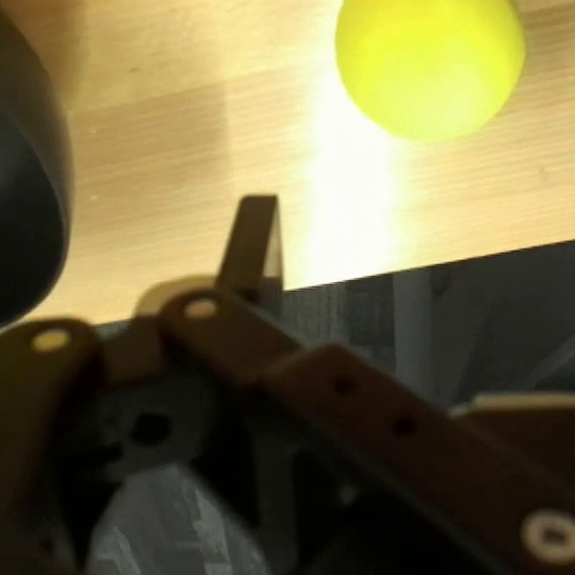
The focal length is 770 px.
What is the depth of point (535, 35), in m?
0.27
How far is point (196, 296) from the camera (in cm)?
11.2
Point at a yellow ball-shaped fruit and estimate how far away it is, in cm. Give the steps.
Pixel: (431, 42)
Edge pixels: (338, 74), (518, 14)
Span in the image = sqrt((518 - 338)^2 + (74 - 14)^2) = 190 px
Actual span ≈ 5.7 cm
Depth = focal length * actual span / span in the image = 770 * 5.7 / 190 = 23.1 cm
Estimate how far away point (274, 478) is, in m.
0.09
